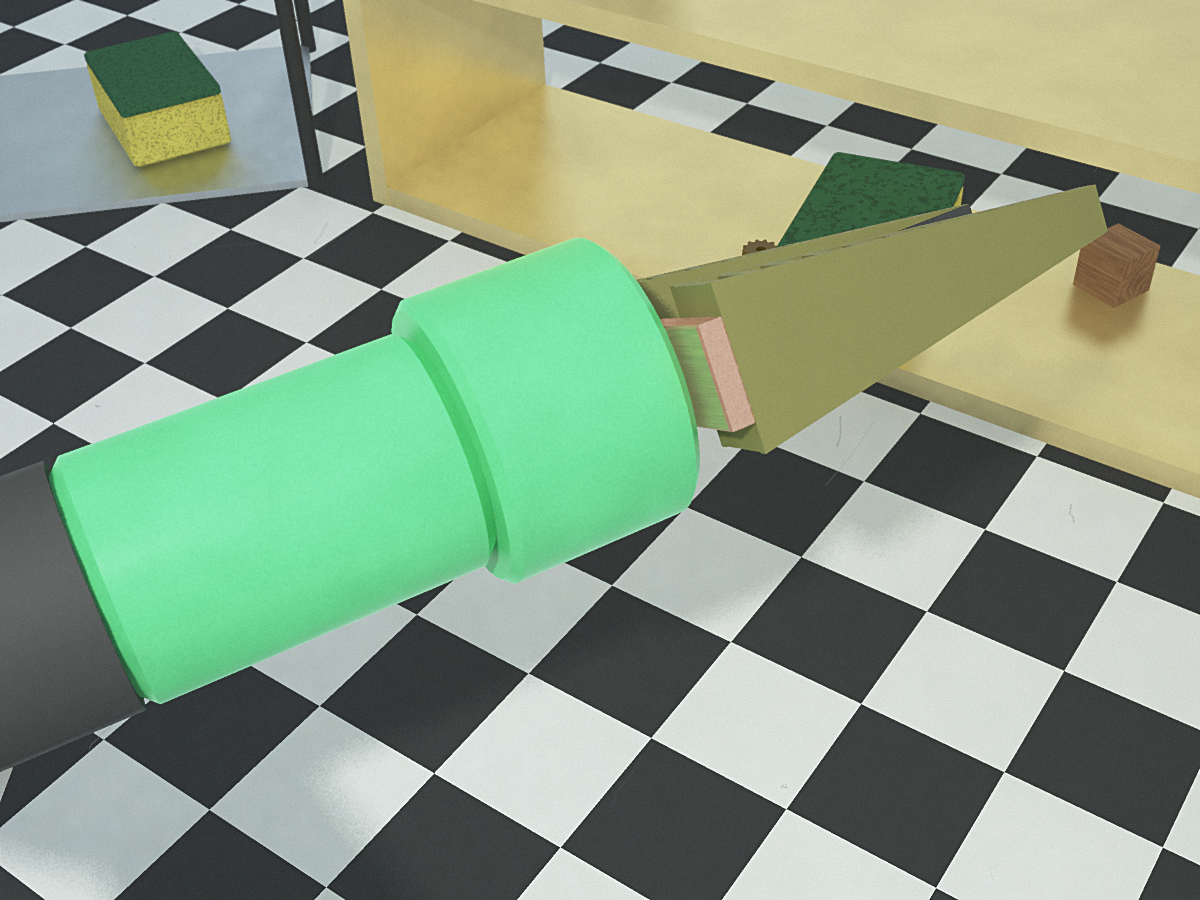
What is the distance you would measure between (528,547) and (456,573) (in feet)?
0.059

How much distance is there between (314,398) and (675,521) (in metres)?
0.382

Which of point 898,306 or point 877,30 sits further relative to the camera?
point 877,30

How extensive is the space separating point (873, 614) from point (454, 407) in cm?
35.7

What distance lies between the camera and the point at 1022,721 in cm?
56.1

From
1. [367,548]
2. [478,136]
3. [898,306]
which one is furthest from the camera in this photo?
[478,136]

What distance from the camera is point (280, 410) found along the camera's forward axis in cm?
28.4

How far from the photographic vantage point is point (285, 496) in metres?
0.276

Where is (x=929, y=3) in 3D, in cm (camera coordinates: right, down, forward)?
(15.8, -21.4, 69.2)

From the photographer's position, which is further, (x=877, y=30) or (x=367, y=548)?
(x=877, y=30)

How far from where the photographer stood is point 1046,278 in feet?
2.529

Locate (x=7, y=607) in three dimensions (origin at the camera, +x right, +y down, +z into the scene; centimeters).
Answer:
(-10.7, 2.8, 26.1)

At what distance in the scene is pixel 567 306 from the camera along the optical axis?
11.55 inches

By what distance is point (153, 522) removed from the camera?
10.61 inches

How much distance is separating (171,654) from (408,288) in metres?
0.549

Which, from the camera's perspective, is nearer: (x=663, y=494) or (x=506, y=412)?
(x=506, y=412)

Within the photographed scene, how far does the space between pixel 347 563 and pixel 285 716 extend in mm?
314

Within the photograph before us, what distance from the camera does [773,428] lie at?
11.40 inches

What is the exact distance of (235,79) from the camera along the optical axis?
1.005 m

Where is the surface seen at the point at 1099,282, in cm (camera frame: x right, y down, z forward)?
(25.8, -8.7, 74.9)

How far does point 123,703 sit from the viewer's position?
27.7cm

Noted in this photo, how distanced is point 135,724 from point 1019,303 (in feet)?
1.569

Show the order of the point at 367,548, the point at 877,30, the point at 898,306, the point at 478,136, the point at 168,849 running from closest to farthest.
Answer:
the point at 367,548 → the point at 898,306 → the point at 168,849 → the point at 877,30 → the point at 478,136
